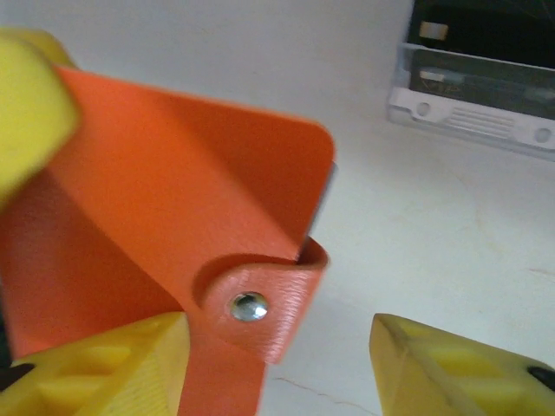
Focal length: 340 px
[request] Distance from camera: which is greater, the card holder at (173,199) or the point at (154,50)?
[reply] point at (154,50)
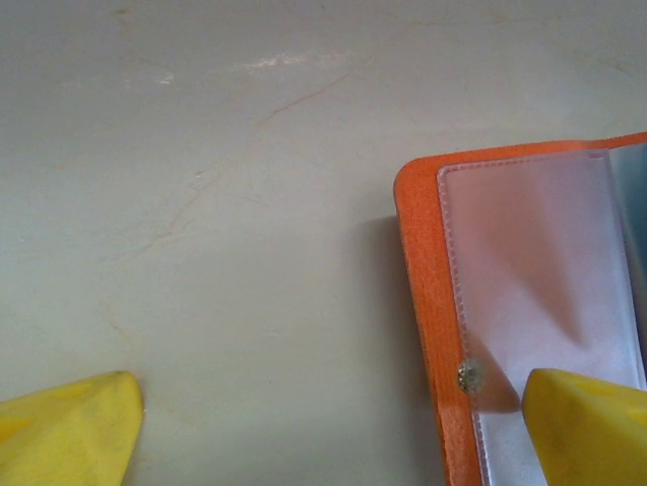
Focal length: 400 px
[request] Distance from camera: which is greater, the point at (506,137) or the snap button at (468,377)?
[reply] point at (506,137)
